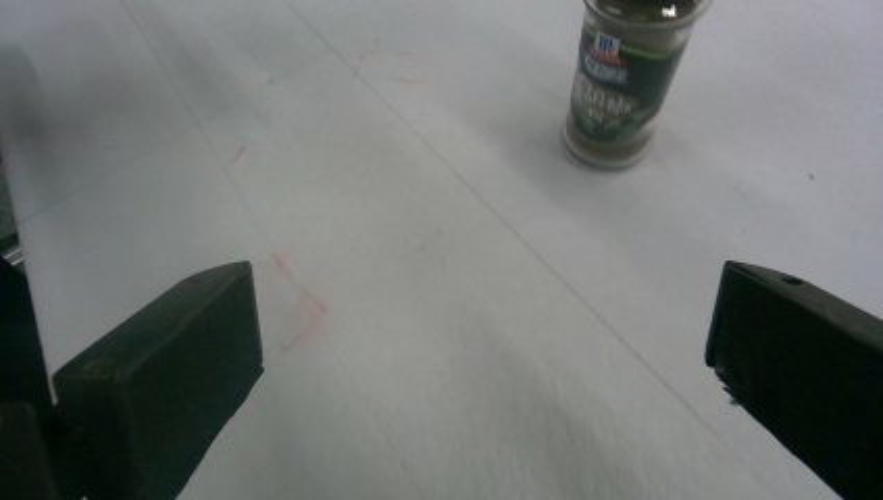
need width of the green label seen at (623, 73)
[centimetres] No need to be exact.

3cm

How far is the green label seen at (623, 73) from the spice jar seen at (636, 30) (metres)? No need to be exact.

0.02m

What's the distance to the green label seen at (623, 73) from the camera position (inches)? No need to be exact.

6in

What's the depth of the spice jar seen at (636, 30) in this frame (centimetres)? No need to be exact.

15cm

